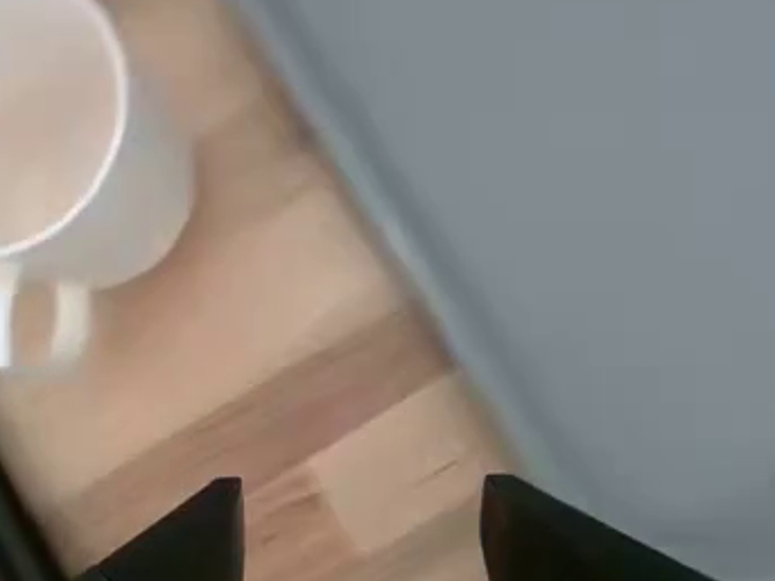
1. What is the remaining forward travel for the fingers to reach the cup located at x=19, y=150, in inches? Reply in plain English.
Along the tool axis, the cup located at x=19, y=150 sits beyond the tool tip by 8.5 in.
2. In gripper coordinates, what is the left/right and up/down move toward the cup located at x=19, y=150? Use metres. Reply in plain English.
To center the cup located at x=19, y=150 on the tool axis, the gripper moves 0.127 m left and 0.043 m up.
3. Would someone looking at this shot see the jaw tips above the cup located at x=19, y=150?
No.
